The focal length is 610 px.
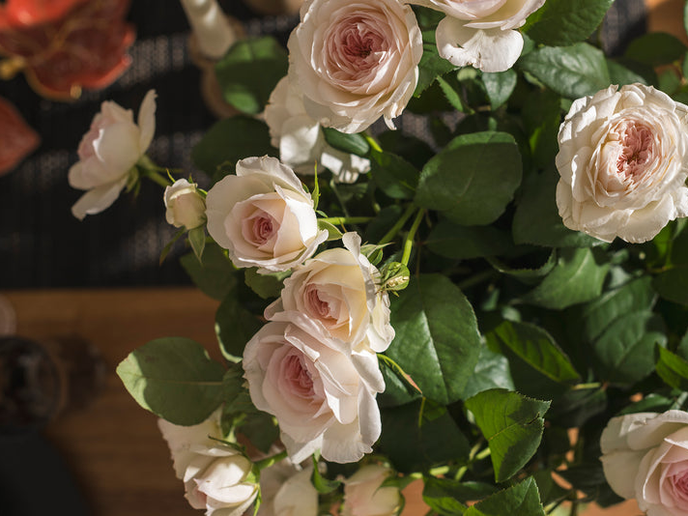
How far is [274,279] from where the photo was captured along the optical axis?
294 millimetres

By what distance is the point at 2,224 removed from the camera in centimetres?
69

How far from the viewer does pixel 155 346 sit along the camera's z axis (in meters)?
0.33

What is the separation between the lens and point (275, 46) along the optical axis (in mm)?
399

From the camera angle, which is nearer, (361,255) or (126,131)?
(361,255)

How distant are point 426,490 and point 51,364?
43cm

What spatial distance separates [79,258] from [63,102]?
0.18 m

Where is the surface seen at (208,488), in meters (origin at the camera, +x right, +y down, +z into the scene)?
(-0.06, 0.11, 0.28)

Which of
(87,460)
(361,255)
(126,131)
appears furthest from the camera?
(87,460)

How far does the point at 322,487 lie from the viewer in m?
0.32

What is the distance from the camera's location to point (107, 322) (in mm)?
652

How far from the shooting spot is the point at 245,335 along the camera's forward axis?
34 cm

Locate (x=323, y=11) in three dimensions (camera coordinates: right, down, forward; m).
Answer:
(-0.01, -0.10, 0.25)

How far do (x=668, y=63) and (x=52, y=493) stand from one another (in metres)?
0.67

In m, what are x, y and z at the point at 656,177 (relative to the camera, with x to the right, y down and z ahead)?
(0.12, -0.03, 0.24)

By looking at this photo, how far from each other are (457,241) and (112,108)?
0.20 metres

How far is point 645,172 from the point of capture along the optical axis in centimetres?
24

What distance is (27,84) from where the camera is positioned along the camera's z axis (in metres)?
0.69

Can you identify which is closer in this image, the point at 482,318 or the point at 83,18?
the point at 482,318

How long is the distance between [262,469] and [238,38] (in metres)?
0.46

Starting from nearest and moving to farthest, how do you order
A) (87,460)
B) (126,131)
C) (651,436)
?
1. (651,436)
2. (126,131)
3. (87,460)

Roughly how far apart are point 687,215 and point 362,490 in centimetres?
20
